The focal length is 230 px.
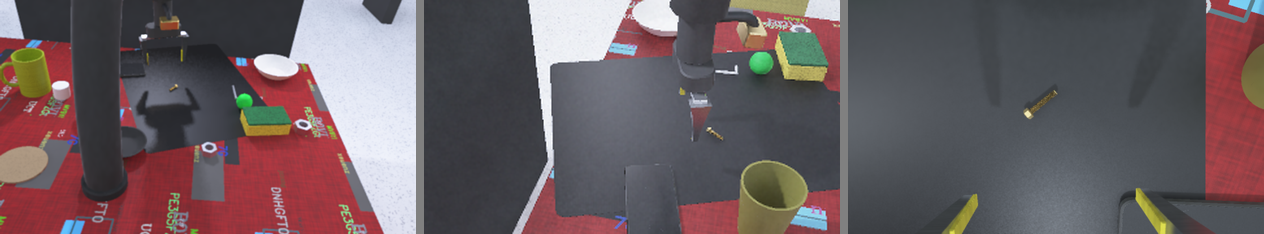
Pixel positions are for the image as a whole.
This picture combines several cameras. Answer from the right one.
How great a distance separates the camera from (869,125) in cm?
20.1

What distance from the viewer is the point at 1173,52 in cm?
18.4

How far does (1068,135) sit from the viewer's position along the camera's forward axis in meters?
0.196

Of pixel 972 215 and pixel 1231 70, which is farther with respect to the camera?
pixel 972 215

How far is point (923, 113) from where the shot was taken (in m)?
0.198

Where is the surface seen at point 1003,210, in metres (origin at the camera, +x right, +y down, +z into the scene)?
(-0.046, 0.083, 0.207)

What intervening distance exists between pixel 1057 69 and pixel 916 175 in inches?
6.09

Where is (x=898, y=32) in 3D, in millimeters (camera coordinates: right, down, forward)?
(-128, -68, 190)

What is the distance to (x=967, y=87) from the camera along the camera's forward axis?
0.635ft

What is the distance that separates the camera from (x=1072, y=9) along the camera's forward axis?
0.599ft

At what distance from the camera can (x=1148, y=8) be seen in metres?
0.181

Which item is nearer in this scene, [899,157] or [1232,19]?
[1232,19]

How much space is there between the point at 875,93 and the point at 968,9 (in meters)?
0.107

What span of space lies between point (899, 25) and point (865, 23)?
2.8 centimetres

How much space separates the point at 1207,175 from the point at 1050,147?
0.134 metres

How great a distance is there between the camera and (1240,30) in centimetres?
18.1
